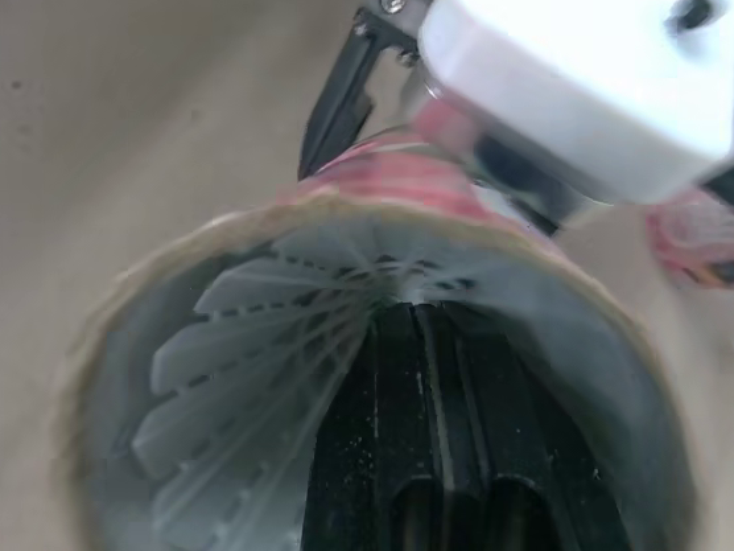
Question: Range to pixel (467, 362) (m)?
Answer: I'd say 0.070 m.

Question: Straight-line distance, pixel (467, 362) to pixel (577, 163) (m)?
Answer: Around 0.031 m.

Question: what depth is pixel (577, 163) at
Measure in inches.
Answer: 2.7 in or so.

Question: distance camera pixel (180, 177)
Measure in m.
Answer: About 0.187 m from the camera.

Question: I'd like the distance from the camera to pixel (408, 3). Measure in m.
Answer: Around 0.139 m.

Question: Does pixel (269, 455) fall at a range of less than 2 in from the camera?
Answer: no

